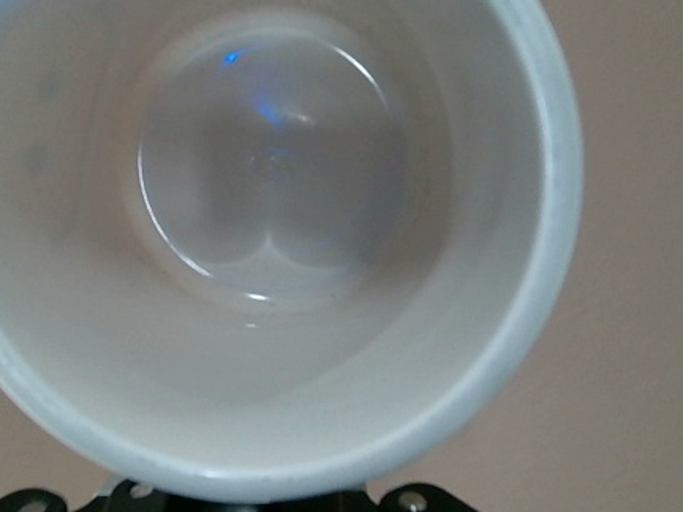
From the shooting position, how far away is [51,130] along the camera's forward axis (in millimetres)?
120

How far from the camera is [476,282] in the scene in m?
0.115

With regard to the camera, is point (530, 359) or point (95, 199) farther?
point (530, 359)

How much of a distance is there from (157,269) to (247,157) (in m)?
0.041

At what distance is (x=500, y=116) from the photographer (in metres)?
0.107

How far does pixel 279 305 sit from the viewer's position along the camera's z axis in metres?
0.175

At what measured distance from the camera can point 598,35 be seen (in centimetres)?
17.1

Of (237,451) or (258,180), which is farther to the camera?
(258,180)

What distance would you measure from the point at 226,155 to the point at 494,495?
128 mm

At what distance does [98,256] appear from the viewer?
141 mm

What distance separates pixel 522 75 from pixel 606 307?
0.358 feet

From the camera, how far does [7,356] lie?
0.094 meters

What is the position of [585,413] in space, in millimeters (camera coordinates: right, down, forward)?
(70, 45, 187)

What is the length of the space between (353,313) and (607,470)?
0.089 m

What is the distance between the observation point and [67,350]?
10.7cm

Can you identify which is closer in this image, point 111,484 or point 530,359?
point 111,484

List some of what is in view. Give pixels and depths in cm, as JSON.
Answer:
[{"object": "mug", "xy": [249, 161], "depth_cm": 16.9}]

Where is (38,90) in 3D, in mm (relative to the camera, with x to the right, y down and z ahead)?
(-58, -32, 110)
